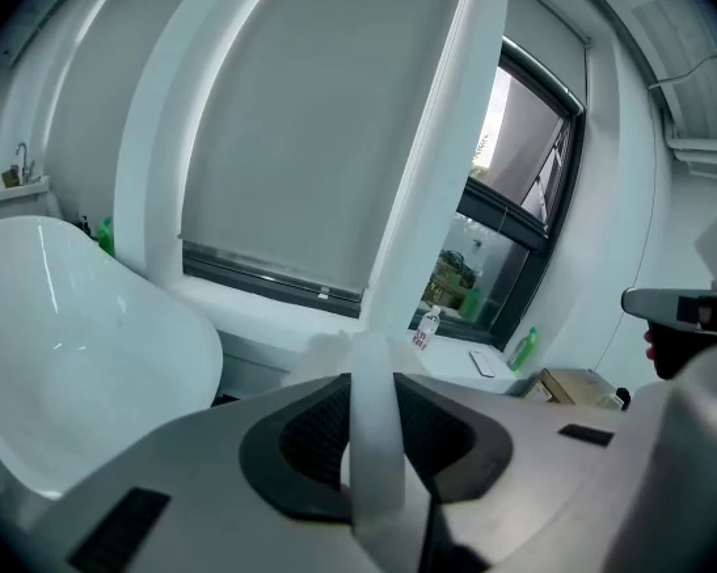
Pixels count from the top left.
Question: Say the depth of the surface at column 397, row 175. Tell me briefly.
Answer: Maybe 55.7 centimeters.

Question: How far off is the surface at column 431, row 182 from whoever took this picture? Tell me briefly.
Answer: Estimated at 41.5 centimeters.

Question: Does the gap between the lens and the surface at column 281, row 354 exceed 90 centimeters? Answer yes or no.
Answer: no

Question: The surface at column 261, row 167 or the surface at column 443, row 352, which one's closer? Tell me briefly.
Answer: Looks like the surface at column 261, row 167.

